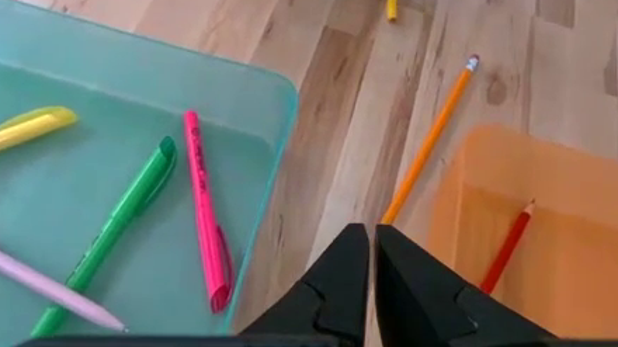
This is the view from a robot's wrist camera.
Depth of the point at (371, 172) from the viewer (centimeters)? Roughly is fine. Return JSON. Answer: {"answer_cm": 33}
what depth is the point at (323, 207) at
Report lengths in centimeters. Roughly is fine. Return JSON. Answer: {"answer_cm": 31}
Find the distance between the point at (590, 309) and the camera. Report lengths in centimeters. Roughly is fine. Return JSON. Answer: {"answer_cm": 30}
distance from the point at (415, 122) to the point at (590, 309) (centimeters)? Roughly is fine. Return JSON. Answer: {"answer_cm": 18}
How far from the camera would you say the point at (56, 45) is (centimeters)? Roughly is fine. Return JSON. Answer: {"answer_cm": 31}
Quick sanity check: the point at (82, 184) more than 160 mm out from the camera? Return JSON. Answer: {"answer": true}
